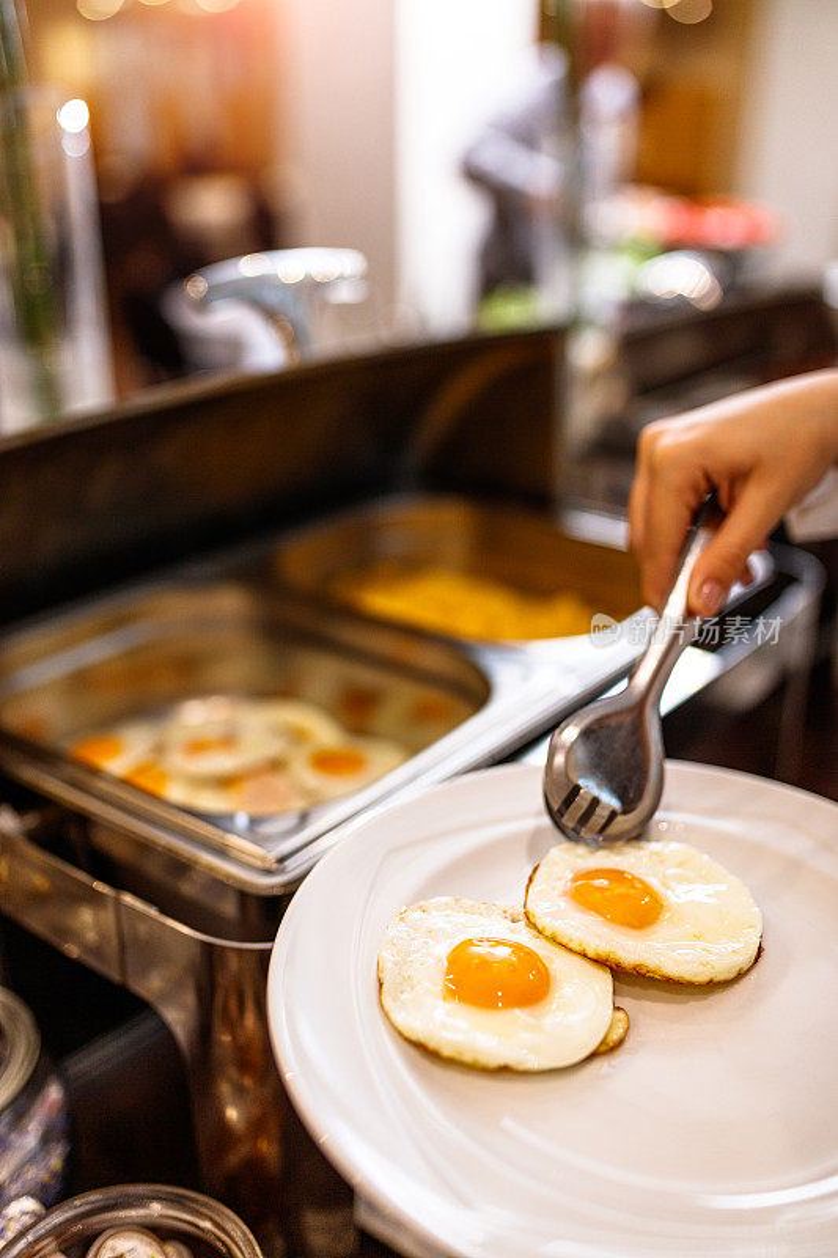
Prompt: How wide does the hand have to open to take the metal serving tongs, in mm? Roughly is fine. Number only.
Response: 38

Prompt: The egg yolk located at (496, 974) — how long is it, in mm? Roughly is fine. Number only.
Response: 40

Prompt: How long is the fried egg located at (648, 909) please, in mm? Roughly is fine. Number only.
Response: 97

